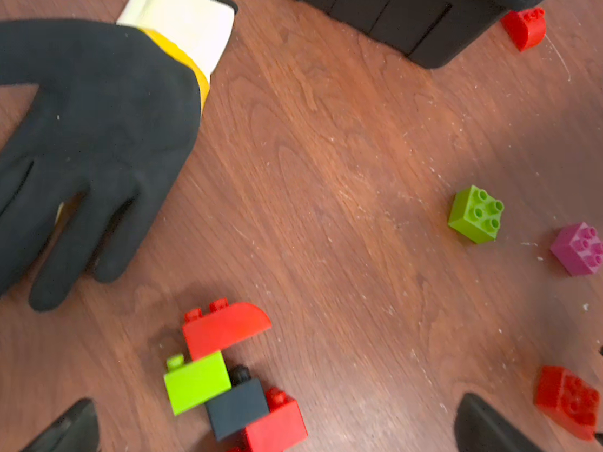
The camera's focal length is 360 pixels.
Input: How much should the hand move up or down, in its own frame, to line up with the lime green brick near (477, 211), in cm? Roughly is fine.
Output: 5 centimeters down
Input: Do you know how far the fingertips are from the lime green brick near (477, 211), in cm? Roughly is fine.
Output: approximately 26 centimeters
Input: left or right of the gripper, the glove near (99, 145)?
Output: left
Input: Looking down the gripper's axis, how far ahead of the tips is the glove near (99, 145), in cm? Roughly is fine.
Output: approximately 16 centimeters
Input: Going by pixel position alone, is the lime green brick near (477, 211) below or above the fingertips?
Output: above
